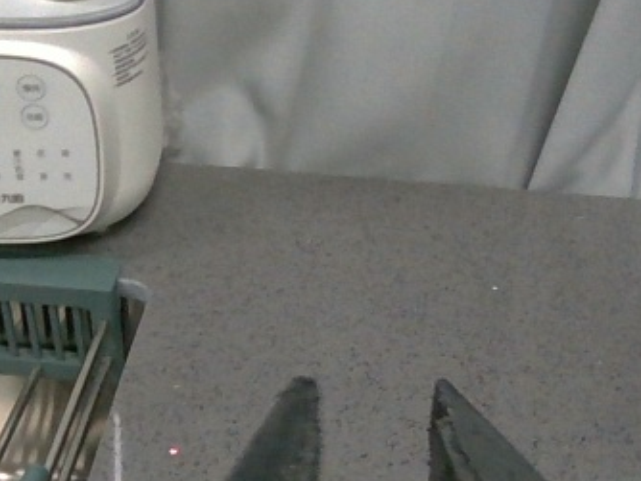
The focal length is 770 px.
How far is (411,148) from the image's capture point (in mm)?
684

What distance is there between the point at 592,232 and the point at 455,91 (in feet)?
0.543

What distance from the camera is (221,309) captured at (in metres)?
0.517

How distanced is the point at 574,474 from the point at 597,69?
0.356 metres

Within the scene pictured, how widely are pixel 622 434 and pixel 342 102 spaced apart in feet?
1.149

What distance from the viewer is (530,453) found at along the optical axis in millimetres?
432

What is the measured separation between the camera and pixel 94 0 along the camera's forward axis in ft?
1.606

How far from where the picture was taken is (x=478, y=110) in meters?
0.661

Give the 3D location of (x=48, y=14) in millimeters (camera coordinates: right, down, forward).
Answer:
(-167, -139, 467)

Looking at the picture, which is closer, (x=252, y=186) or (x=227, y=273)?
(x=227, y=273)

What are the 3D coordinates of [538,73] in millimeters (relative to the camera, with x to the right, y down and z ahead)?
(181, -139, 647)

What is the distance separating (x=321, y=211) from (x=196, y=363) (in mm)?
211

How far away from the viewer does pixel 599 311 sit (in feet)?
1.820

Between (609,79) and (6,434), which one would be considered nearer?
(6,434)

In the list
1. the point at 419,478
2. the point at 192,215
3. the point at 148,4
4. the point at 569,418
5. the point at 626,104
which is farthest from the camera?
the point at 626,104

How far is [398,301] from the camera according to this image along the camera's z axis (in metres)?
0.544

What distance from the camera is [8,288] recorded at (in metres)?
0.518

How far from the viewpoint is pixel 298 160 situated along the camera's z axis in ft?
2.286

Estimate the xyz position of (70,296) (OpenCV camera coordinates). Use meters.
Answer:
(-0.173, 0.039, 0.522)

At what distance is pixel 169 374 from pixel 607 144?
0.451 meters

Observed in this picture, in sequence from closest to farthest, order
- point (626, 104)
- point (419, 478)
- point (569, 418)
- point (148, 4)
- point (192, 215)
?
point (419, 478), point (569, 418), point (148, 4), point (192, 215), point (626, 104)

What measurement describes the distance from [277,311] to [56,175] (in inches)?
6.81

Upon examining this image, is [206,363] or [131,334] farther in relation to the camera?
[131,334]
